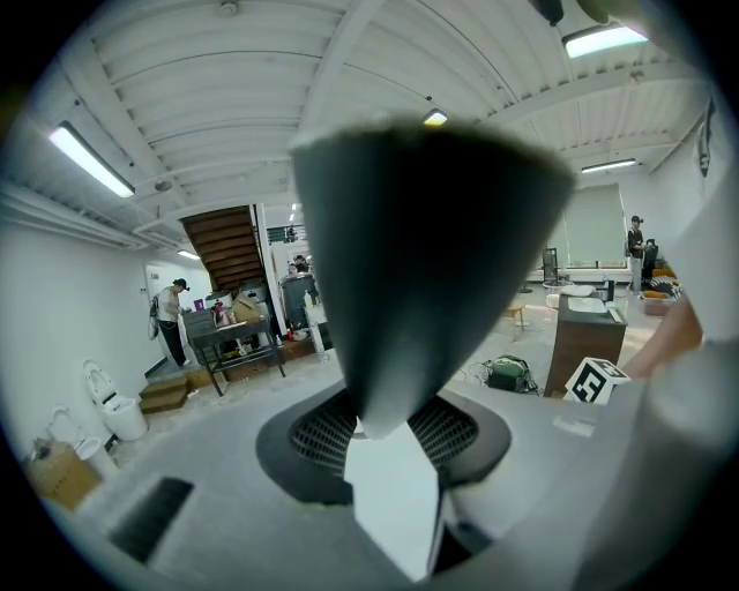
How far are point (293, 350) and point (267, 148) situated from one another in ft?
9.313

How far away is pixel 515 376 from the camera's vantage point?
1.139m

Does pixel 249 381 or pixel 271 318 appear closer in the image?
pixel 249 381

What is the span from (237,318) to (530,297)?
5898mm

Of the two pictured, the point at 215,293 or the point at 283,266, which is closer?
the point at 215,293

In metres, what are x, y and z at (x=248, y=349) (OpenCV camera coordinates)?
(-1.951, 0.876, 2.311)

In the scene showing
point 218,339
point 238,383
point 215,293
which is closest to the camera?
point 218,339

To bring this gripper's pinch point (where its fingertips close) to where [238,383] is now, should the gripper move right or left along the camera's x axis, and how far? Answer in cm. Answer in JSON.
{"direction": "left", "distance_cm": 195.3}

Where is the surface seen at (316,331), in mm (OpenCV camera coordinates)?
(-806, 548, 2365)

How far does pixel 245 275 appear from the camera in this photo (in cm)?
372.9

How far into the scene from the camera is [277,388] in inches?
73.84

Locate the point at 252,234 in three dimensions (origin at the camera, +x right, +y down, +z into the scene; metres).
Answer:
(-2.476, -1.189, 3.034)

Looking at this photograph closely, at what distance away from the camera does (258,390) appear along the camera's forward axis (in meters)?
1.827

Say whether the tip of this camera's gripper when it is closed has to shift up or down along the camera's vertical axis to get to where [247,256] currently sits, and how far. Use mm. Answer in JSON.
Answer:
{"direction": "up", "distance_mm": 882}

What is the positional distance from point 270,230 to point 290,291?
232.07 inches

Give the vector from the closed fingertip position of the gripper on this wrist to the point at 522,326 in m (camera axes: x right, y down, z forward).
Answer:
(2.211, 0.441, 2.016)

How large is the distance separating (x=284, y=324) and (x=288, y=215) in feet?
20.619

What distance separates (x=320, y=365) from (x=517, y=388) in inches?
93.01

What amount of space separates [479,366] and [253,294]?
3.917 meters

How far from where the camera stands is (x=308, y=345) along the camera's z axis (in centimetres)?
269.1

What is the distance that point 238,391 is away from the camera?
1.790 m

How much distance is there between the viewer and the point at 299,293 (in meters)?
2.842

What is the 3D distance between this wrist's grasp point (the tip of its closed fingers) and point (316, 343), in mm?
2493

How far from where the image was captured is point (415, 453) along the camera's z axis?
2.695 ft

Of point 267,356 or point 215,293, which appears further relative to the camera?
point 215,293

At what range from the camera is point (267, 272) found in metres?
2.619

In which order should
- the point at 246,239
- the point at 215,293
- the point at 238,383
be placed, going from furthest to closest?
the point at 246,239 → the point at 215,293 → the point at 238,383
